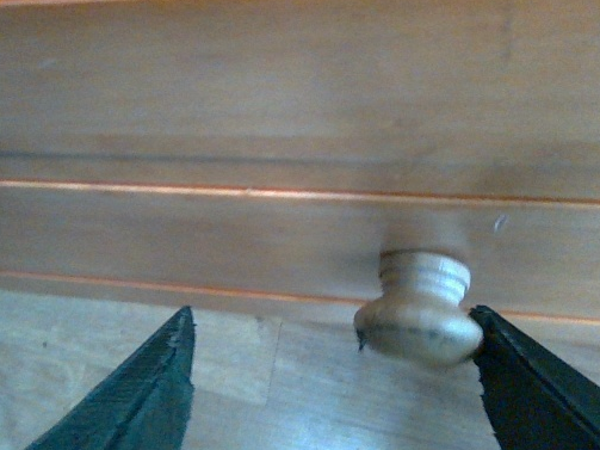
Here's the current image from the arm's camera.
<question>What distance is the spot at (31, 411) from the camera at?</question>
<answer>around 0.439 meters</answer>
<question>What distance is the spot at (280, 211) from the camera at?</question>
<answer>around 0.087 meters</answer>
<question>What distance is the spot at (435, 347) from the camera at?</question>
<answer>around 0.088 meters</answer>
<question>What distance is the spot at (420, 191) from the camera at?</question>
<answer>around 0.079 meters</answer>
